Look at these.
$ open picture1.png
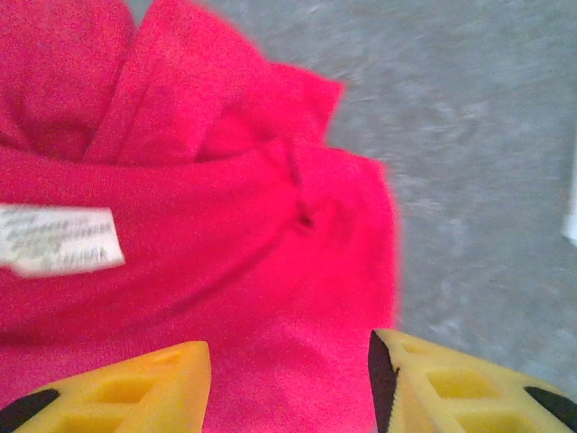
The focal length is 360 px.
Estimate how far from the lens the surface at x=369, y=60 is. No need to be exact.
21 cm.
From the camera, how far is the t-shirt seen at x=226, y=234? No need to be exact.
15 cm.
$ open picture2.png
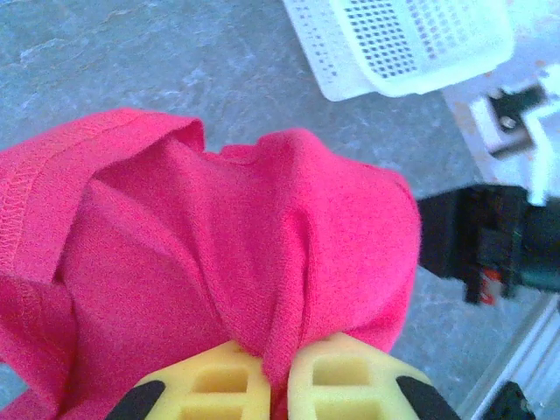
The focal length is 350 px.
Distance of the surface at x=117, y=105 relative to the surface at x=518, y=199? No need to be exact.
31 cm.
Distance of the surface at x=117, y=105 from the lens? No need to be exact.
31 cm.
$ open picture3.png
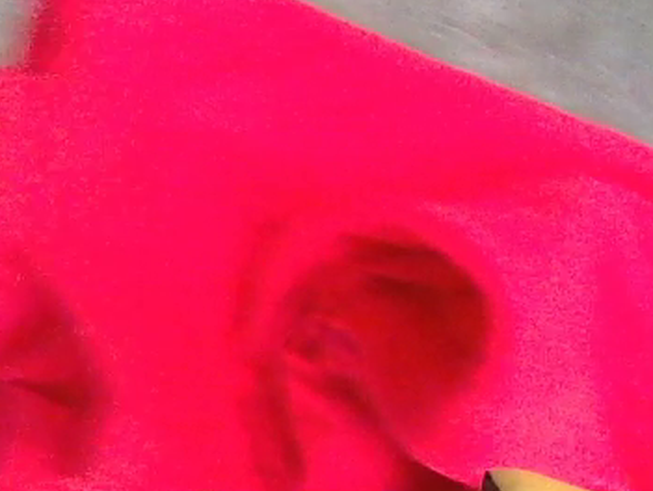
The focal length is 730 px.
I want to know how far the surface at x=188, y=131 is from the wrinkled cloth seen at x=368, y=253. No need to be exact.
6 cm.
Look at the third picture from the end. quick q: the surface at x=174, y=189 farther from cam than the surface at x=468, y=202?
No.
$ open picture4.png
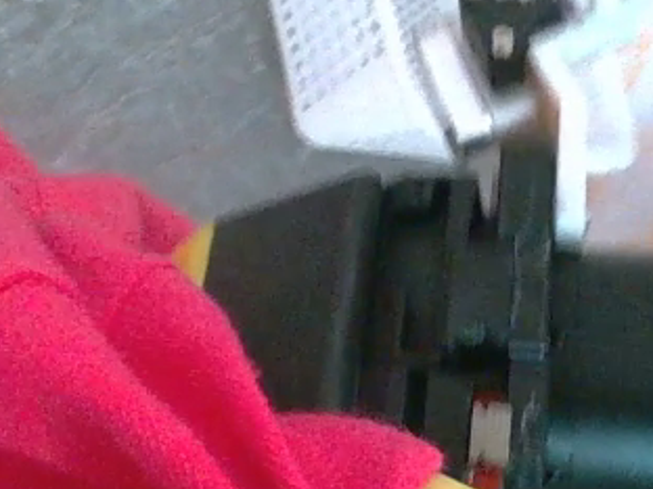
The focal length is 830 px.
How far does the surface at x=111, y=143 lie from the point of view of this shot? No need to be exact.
37 cm.
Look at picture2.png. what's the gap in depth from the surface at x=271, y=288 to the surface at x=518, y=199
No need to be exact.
10 cm.
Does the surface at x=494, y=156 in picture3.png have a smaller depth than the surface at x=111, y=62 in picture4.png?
Yes.
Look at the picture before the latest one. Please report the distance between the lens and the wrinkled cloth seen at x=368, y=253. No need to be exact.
19 cm.
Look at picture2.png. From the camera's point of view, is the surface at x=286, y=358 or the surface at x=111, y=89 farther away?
The surface at x=111, y=89.
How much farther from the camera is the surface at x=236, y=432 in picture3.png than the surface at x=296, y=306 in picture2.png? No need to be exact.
12 cm.
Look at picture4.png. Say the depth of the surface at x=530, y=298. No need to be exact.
14 cm.
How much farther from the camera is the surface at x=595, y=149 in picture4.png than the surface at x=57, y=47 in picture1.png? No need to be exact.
41 cm.
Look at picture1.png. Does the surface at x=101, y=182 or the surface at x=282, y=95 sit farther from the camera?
The surface at x=282, y=95.
